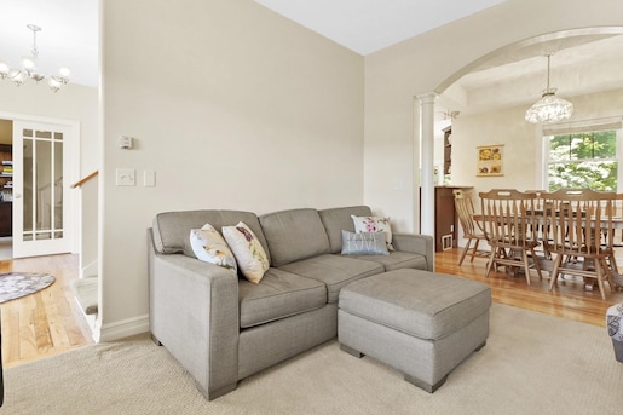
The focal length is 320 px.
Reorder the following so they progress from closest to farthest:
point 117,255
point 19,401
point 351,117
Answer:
point 19,401, point 117,255, point 351,117

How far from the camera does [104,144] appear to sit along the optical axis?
1988 millimetres

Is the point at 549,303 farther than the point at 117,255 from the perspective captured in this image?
Yes

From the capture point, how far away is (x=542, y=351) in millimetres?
2110

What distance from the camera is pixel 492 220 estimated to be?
12.8 feet

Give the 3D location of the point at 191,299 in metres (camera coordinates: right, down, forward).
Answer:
(-0.61, 0.46, 1.59)

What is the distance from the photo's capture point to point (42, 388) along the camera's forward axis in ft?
5.05

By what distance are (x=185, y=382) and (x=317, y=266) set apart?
1.15 meters

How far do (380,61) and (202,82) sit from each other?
234cm

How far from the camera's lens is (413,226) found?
12.0 feet

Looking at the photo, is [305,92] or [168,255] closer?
[168,255]

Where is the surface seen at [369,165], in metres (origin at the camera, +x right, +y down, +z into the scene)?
(0.71, -0.53, 4.01)

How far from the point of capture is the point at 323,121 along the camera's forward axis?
3557 mm

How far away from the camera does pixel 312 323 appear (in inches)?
77.0

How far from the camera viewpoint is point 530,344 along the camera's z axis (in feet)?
7.23

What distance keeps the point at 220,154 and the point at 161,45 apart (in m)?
0.90

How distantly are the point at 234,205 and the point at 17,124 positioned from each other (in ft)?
13.4

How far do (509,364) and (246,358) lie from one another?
1.50 m

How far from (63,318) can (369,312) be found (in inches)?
91.4

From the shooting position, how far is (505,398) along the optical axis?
163cm

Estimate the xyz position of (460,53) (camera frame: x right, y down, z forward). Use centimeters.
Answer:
(149, -156, 329)

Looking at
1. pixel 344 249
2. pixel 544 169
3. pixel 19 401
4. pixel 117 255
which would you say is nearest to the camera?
pixel 19 401
